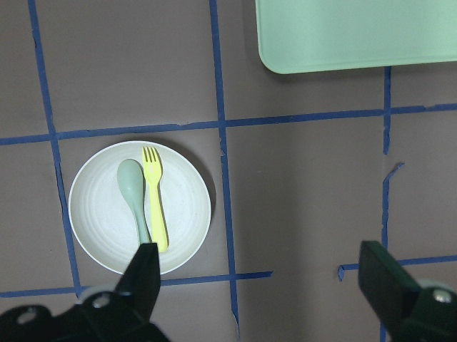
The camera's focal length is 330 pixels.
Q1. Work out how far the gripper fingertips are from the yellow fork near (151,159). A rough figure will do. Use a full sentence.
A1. The distance separating the yellow fork near (151,159) from the fingertips is 35 cm.

